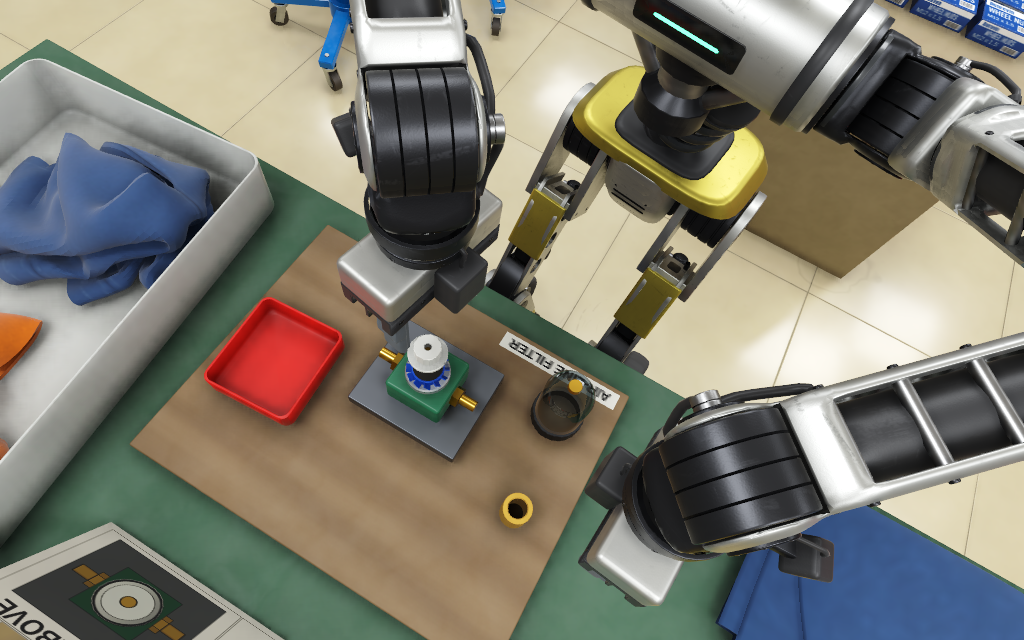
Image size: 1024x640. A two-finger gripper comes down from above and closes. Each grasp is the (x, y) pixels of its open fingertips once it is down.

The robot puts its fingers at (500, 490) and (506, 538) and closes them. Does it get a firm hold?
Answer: Yes

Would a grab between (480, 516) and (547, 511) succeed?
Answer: No

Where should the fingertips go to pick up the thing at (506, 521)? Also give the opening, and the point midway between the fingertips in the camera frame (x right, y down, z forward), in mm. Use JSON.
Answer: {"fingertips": [[505, 484], [507, 543]], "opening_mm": 58, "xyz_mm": [-5, 196, 600]}

